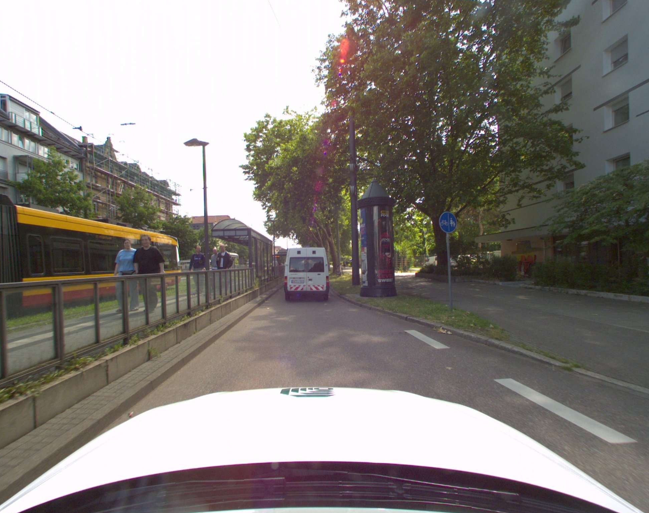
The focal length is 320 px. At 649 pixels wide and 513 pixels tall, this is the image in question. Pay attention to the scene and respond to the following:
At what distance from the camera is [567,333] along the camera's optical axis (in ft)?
21.7

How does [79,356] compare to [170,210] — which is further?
[170,210]

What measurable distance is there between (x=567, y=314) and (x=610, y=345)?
9.85ft

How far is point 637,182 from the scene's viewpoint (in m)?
9.57

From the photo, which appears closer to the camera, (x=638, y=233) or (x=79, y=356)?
(x=79, y=356)

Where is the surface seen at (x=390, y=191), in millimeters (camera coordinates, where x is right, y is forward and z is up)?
(3471, 17598, 3386)

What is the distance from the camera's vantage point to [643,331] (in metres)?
6.41

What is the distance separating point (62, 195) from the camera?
28.9 m

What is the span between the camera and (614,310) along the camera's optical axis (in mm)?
8739

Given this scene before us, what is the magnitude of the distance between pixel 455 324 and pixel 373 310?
3.55 m

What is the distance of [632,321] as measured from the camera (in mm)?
7422

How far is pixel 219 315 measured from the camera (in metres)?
8.45

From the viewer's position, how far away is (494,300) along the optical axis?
11358 mm

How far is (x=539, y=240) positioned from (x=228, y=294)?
21.6 m

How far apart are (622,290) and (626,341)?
6.20m

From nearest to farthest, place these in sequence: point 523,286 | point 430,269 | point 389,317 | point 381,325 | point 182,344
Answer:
point 182,344 < point 381,325 < point 389,317 < point 523,286 < point 430,269

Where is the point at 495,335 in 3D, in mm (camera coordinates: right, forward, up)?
(3228, 6343, -1490)

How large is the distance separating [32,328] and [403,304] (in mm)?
10251

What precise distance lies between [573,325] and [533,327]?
76cm

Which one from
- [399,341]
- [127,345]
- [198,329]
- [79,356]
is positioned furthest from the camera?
[198,329]

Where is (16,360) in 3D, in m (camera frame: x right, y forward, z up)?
(-2.73, 2.66, -0.91)

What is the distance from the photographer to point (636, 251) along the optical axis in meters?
9.44

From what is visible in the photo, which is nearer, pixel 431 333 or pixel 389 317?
pixel 431 333
